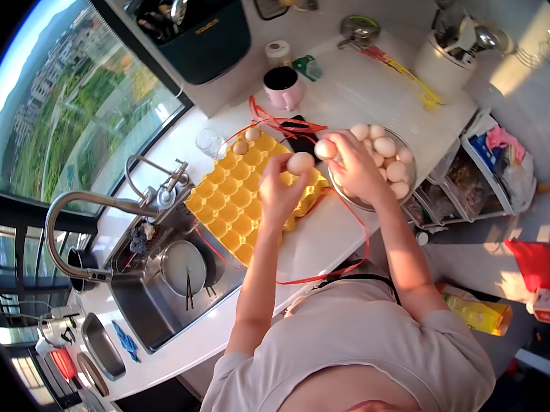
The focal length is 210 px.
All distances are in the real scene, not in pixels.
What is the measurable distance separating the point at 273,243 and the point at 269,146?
28.3 cm

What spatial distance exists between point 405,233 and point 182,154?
2.128 ft

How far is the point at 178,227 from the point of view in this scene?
0.827 meters

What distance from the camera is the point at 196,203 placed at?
56.3cm

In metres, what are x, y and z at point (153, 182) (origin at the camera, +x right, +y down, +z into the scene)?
(-0.466, -0.089, 0.709)

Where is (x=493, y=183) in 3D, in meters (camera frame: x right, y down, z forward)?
(0.718, -0.075, 0.412)

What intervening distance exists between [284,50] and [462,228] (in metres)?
1.191

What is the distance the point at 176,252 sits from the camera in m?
0.769

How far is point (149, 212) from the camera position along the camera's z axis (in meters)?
0.607

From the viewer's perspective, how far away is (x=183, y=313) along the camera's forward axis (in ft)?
2.515

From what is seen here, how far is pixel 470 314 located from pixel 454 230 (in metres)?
0.542

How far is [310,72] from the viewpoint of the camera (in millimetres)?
541

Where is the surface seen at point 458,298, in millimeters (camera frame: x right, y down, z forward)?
(1139, 599, 854)

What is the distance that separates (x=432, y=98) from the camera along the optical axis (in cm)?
44.9

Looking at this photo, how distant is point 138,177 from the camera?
2.351 feet

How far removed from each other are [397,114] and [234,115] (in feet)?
1.622

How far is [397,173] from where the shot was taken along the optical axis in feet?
1.354
